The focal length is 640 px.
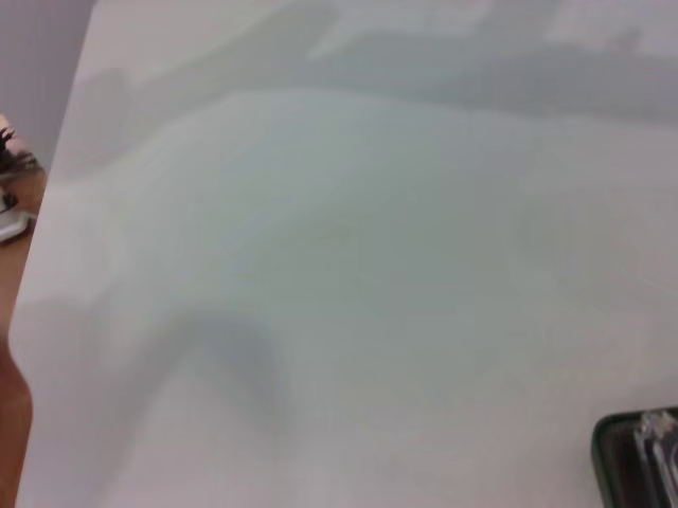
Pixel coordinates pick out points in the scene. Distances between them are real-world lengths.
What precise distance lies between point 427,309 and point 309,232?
0.244ft

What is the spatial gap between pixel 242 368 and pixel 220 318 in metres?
0.030

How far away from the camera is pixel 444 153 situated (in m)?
0.319

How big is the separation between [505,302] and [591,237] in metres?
0.048

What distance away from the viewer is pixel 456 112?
338 millimetres

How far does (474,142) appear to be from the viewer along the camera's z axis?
320mm

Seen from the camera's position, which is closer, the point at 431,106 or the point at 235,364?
the point at 235,364

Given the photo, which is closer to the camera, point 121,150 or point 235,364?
point 235,364

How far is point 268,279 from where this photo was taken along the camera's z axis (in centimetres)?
29.1

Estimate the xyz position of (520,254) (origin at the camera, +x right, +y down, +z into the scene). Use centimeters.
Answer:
(7.3, 0.0, 26.9)

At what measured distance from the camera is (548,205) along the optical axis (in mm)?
284

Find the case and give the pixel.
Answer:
(606, 450)

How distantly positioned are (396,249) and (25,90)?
21.20 inches

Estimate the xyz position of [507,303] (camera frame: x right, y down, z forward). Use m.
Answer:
(0.064, 0.019, 0.255)

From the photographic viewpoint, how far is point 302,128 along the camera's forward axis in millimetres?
357

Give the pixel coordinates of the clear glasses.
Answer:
(657, 446)

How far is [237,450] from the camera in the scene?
241mm

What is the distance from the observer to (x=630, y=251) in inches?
10.24
